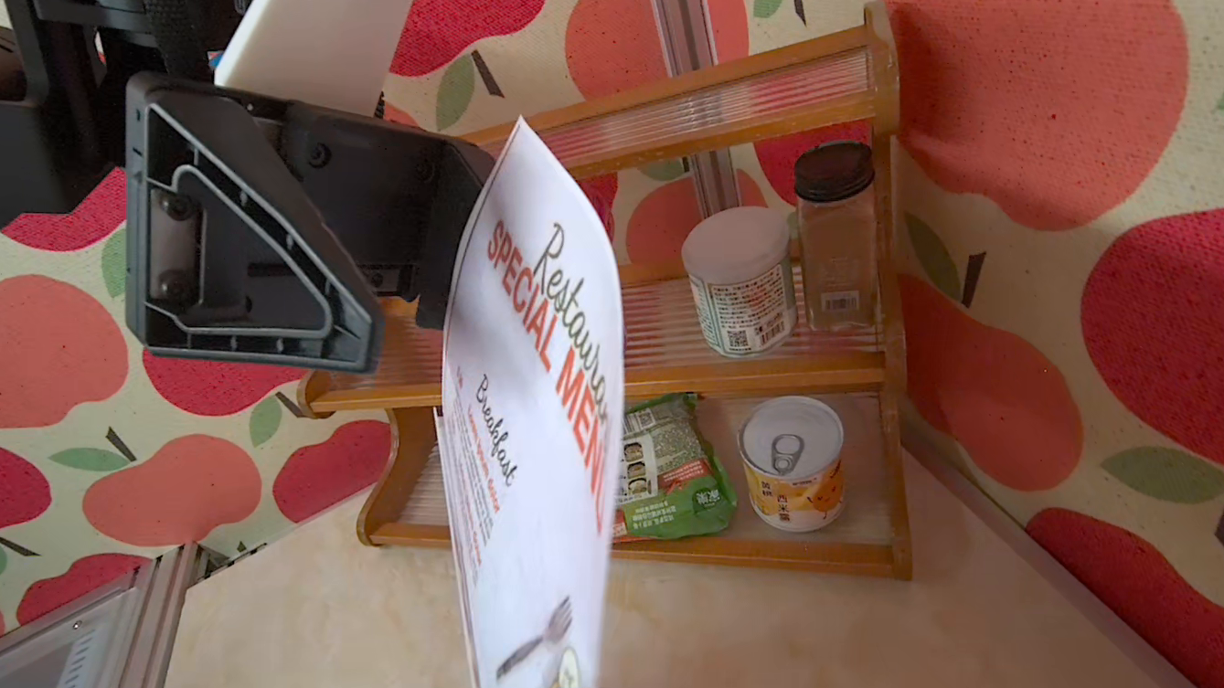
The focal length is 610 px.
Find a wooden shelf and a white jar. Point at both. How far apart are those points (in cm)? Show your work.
Wooden shelf: at (742, 377), depth ≈ 40.3 cm
White jar: at (739, 282), depth ≈ 37.9 cm
Offset across the image ≈ 5.5 cm
Depth offset = 40.3 - 37.9 = 2.4 cm
Straight-line distance = sqrt(offset across the image^2 + depth offset^2) = sqrt(5.5^2 + 2.4^2) = 6.0 cm
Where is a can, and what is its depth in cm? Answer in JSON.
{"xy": [791, 462], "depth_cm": 44.3}
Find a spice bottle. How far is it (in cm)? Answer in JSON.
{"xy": [834, 252], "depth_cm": 37.1}
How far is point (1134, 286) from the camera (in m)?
0.308
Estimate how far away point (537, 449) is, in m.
0.117
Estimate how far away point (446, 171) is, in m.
0.210
